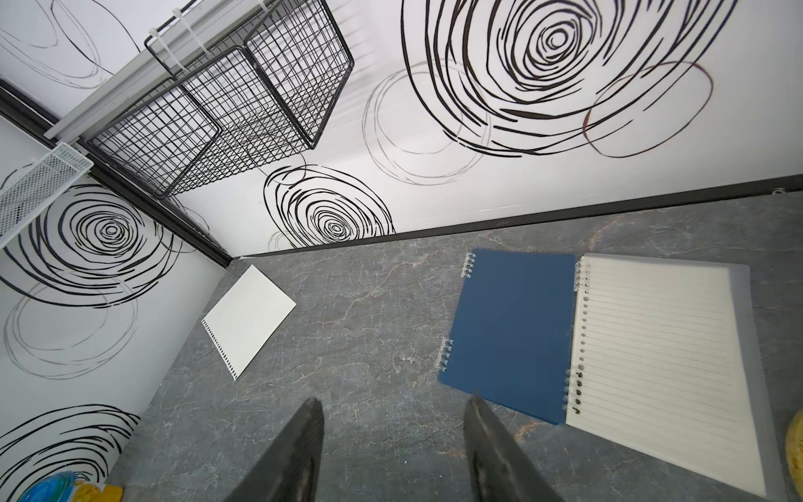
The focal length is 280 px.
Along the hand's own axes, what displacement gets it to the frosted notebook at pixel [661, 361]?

29 cm right, 15 cm down, 16 cm forward.

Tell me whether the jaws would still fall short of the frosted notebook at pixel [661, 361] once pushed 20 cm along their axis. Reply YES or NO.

NO.

